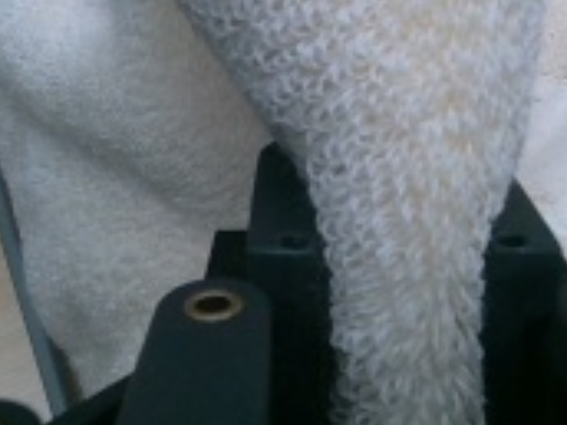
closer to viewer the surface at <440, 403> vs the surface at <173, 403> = surface at <173, 403>
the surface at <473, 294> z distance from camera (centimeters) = 8.1
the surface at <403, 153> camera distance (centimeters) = 8.1
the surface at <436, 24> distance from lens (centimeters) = 8.1
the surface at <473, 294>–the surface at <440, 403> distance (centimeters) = 1.3
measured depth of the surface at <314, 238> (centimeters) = 8.3
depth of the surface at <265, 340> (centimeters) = 7.0
